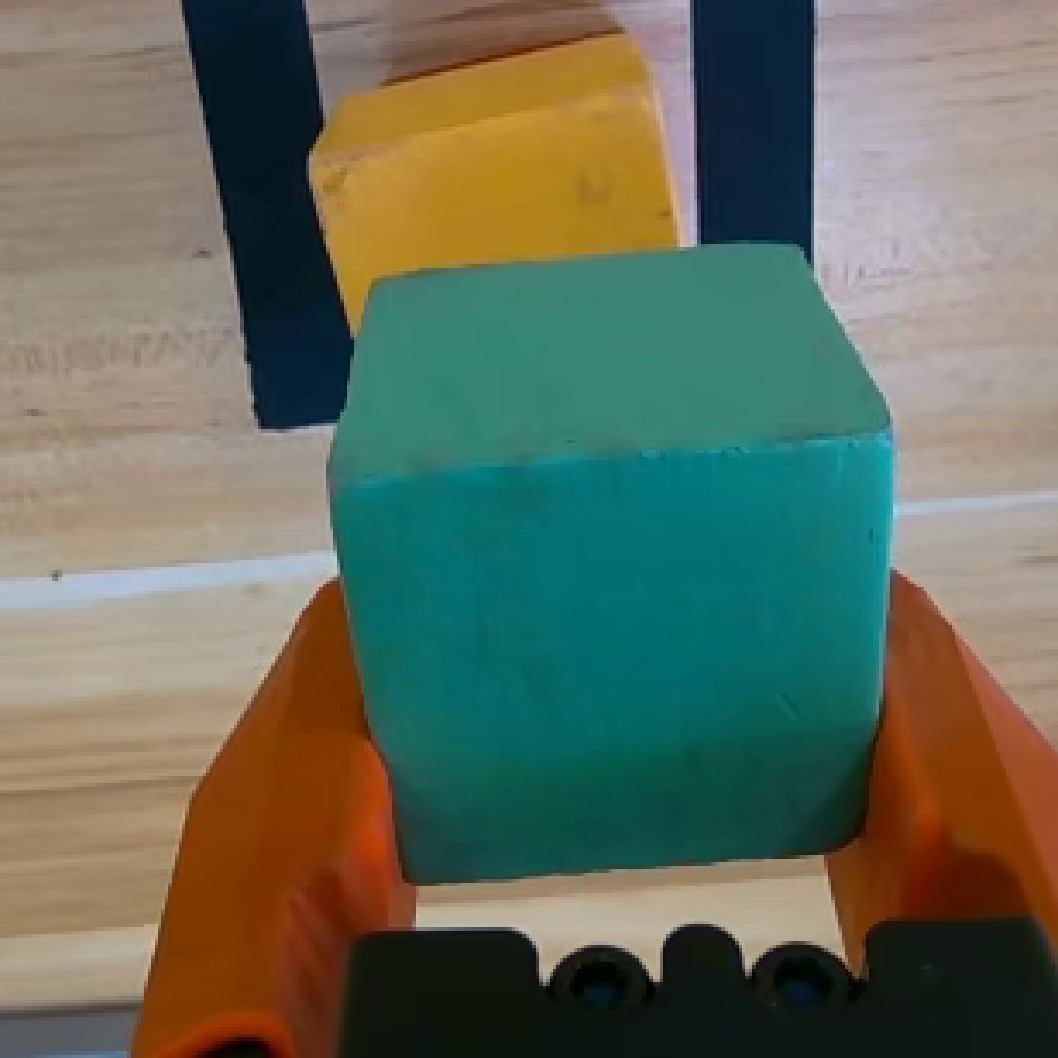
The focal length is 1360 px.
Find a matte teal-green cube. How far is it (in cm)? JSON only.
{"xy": [616, 568], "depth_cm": 10.0}
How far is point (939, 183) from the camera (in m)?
0.23
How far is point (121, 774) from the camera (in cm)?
28.8
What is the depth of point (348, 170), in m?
0.15
